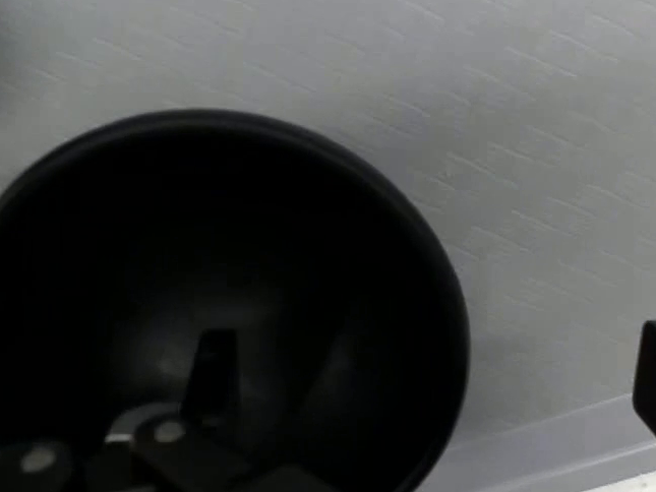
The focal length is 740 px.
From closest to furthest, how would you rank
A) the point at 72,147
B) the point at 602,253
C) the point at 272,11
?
the point at 72,147
the point at 272,11
the point at 602,253

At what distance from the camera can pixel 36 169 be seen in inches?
6.23

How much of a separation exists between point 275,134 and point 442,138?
7.8cm

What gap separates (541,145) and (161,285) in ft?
0.381

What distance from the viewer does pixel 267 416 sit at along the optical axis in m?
0.219

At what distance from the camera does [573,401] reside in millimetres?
251

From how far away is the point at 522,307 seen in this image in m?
0.238

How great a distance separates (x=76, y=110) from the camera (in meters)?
0.214

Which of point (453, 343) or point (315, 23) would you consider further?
point (315, 23)

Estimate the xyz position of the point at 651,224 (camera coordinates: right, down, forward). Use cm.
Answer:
(9.7, -0.6, 22.9)

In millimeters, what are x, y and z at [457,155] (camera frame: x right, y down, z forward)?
(38, -27, 220)

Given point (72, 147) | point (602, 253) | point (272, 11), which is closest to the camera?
point (72, 147)

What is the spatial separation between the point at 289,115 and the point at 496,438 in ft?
0.430

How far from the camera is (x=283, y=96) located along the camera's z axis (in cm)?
21.3

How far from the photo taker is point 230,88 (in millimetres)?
212

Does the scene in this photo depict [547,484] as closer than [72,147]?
No

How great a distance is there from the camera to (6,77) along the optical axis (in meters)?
0.211

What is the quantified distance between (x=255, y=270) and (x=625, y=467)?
0.454 ft

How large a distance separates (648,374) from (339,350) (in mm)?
83

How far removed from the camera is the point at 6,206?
6.34 inches

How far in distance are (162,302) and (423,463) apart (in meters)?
0.083

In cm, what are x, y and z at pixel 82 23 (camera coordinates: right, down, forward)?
(-6.8, -6.2, 20.6)
